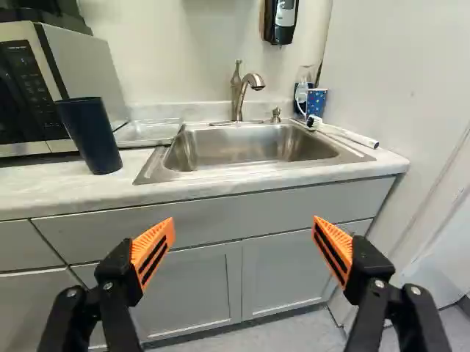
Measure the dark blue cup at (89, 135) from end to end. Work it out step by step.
Physical size ~ 16.9 cm
Edge pixels: (77, 98), (102, 174)
Size in the image = sqrt((102 - 77)**2 + (174 - 98)**2) = 80 px
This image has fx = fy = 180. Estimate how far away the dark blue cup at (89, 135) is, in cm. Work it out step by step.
Depth = focal length * physical size / size in the image = 180 * 16.9 / 80 = 38.0 cm
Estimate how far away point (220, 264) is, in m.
0.543
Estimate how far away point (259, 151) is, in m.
0.862
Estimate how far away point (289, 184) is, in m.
0.434
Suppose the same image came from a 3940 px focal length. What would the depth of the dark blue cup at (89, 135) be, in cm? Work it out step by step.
Depth = focal length * physical size / size in the image = 3940 * 16.9 / 80 = 832.3 cm
